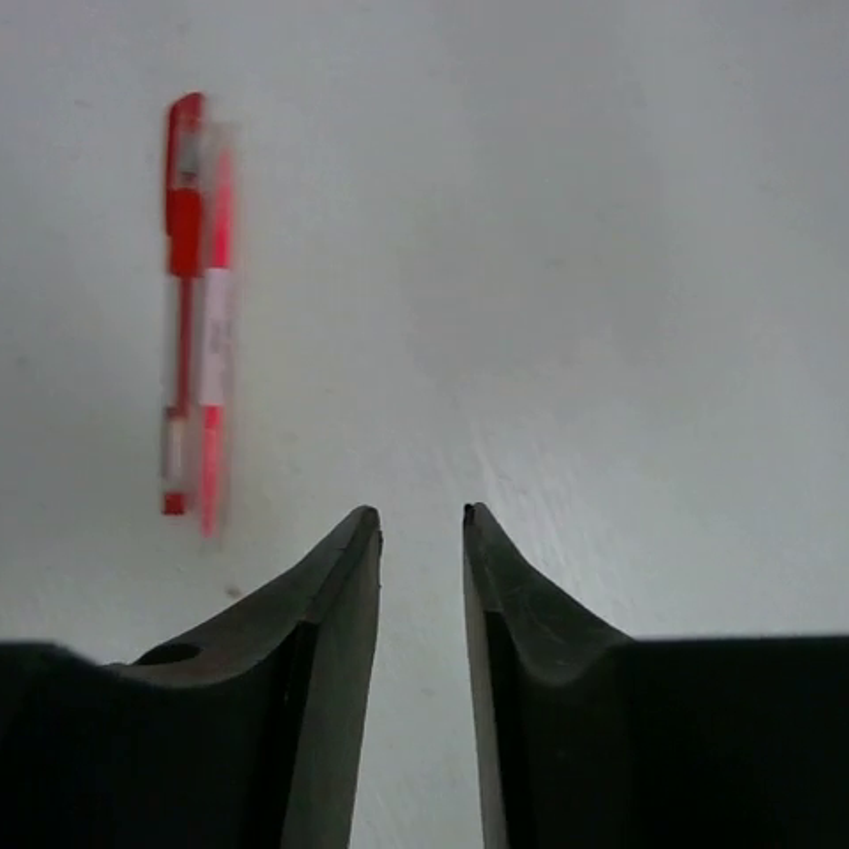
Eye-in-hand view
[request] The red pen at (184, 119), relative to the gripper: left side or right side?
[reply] Left
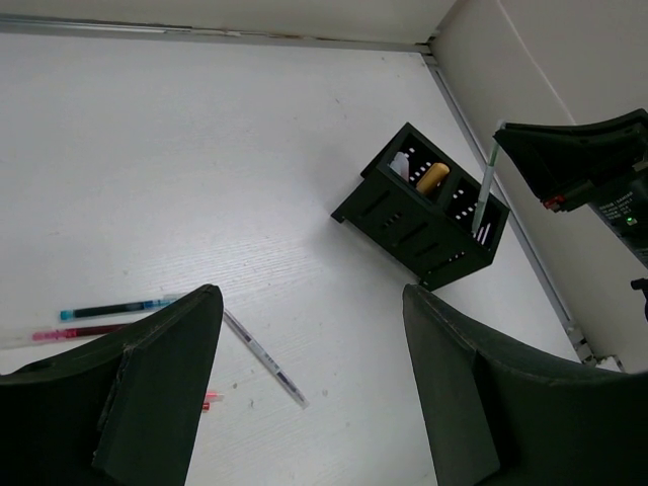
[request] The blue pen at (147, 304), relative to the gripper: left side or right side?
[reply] Left
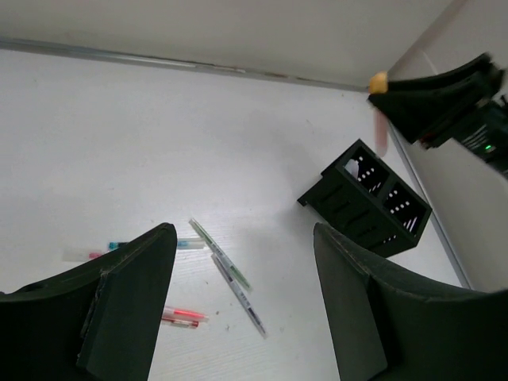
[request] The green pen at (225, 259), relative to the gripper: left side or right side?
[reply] Left
